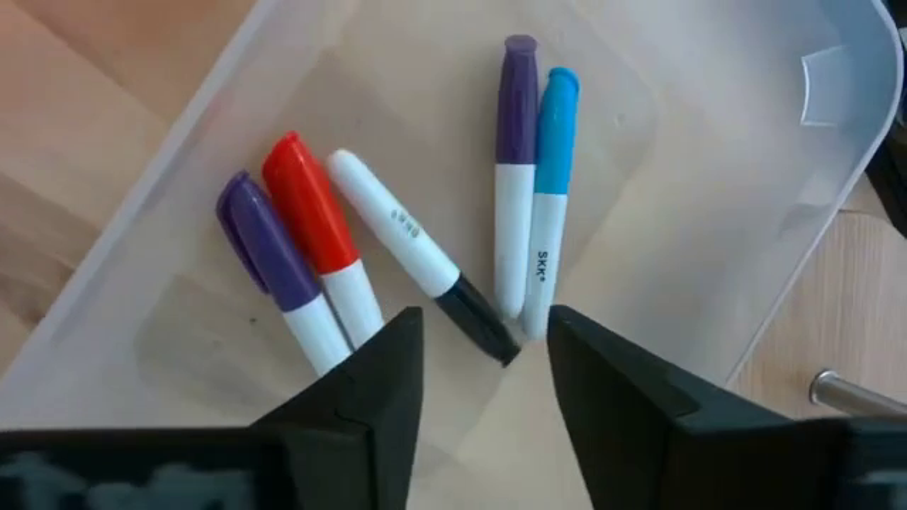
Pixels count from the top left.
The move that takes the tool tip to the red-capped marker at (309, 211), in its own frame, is 5 centimetres left, 2 centimetres up and 2 centimetres forward.
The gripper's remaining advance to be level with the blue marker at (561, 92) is 5 centimetres.
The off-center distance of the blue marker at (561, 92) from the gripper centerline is 2 centimetres right.
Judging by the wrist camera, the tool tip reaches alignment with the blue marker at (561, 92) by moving up.
